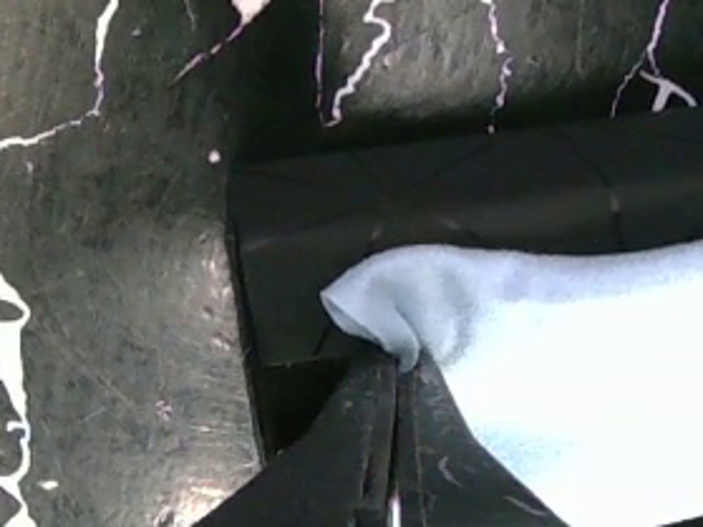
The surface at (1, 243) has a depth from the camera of 15.8 centimetres.
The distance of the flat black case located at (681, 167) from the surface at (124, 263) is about 9.0 centimetres.
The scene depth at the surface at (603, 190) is 14.3 centimetres.
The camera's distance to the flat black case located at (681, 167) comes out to 14.6 centimetres.
